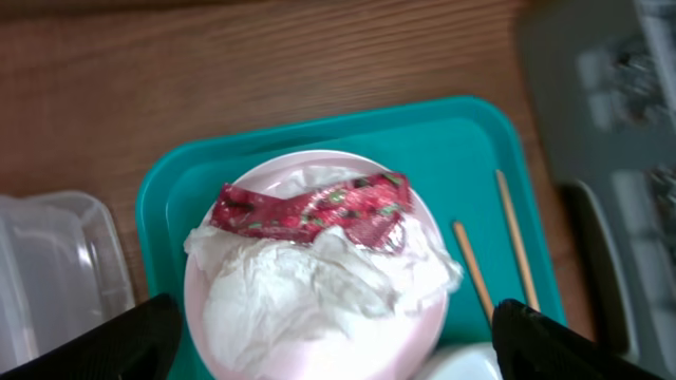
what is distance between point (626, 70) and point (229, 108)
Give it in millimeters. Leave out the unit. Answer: 291
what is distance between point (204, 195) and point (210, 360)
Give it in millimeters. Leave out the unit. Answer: 113
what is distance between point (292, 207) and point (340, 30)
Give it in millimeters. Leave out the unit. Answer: 168
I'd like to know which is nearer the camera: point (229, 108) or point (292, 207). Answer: point (292, 207)
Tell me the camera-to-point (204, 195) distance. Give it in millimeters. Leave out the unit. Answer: 254
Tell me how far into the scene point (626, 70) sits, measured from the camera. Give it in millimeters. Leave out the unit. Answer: 241
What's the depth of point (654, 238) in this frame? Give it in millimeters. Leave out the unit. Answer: 248
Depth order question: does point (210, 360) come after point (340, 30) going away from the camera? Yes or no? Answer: No
